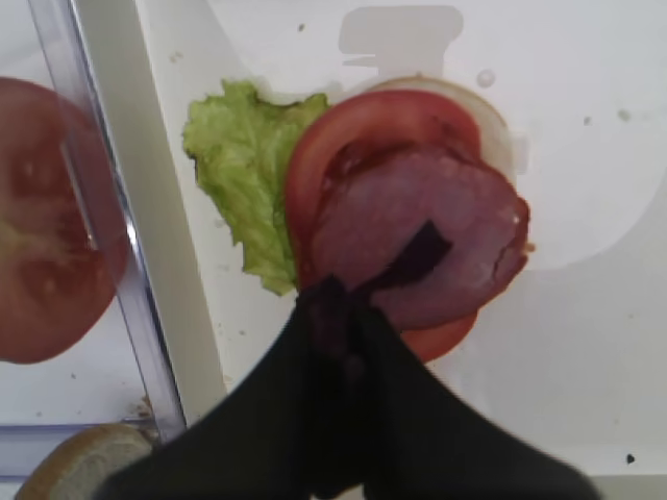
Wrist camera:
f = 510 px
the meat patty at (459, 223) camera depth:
14.8 centimeters
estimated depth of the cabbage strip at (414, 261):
15.0 centimeters
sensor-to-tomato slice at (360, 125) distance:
14.8 centimeters
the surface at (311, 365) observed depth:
9.2 centimeters
